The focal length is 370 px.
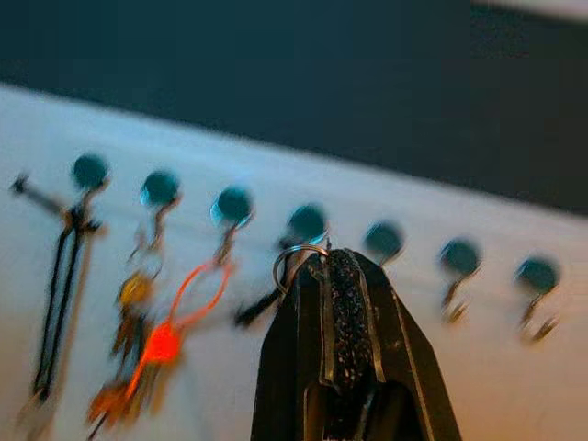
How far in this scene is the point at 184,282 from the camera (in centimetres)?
20.2

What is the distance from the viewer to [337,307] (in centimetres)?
8.2

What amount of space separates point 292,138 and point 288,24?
0.209ft

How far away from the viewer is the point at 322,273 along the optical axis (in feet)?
0.31

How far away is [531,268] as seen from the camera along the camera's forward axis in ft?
0.63

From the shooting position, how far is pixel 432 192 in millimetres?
196

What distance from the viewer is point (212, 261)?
7.98 inches

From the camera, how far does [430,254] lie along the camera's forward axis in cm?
19.7

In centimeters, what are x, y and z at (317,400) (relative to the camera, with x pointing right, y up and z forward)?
(0.4, -3.3, 6.6)

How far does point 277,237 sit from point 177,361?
8.6 cm

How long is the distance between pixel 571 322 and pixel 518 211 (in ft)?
0.21

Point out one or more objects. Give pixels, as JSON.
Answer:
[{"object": "small metal key ring", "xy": [296, 262]}]

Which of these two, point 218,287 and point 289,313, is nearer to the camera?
point 289,313

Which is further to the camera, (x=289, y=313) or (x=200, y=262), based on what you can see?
(x=200, y=262)

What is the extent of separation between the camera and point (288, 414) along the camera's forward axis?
0.06 meters

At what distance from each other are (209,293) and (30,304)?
4.18 inches

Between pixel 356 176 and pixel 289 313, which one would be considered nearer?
pixel 289 313

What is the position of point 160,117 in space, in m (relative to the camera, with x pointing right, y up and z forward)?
(-0.074, 0.055, 0.207)
